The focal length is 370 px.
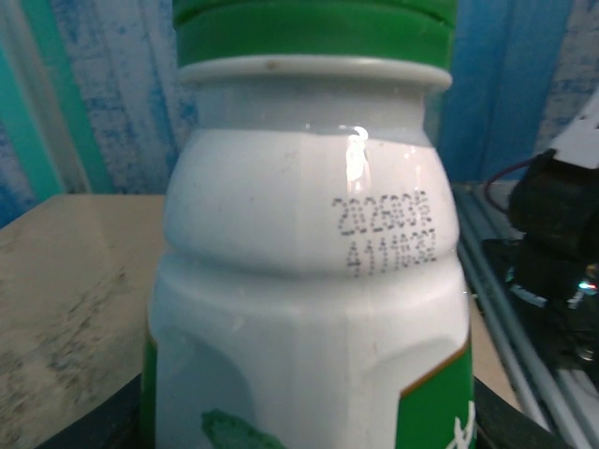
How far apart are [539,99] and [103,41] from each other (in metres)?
0.73

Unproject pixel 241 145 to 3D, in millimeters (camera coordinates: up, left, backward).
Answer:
(13, 10, -61)

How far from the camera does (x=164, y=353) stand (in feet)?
0.21

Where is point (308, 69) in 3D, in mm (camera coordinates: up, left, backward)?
(24, -1, -56)

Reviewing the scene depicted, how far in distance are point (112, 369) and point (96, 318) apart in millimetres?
379

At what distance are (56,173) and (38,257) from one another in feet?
0.92

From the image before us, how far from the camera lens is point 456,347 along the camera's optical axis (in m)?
0.07

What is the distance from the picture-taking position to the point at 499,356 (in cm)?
7.8

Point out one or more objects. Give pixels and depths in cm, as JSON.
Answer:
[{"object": "shoulder", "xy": [309, 201], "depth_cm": 5.7}, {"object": "cap", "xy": [314, 28], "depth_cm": 5.6}]

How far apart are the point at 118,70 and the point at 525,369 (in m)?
0.74

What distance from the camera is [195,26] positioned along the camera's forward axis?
6.3 cm

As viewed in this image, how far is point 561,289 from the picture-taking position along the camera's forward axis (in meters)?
0.36

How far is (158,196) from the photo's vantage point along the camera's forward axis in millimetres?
672

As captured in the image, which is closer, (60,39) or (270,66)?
(270,66)

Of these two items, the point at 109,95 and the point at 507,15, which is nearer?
the point at 507,15

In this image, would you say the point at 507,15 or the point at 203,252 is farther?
the point at 507,15

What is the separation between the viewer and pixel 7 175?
62.2cm

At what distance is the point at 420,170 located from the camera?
2.57 inches
